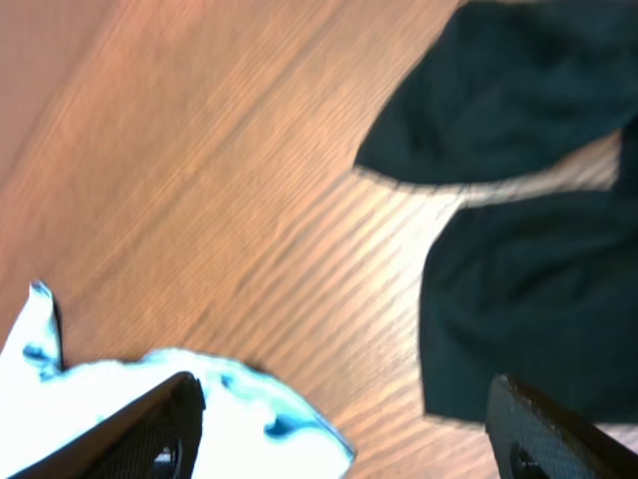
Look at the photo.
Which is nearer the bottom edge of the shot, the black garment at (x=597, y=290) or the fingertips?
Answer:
the fingertips
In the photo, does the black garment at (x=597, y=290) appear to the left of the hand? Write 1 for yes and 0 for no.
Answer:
0
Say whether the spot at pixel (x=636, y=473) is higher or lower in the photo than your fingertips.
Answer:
lower
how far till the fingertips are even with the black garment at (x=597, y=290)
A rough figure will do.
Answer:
roughly 0.10m
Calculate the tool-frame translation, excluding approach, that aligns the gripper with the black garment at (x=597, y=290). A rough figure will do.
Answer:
right 0.12m, down 0.03m
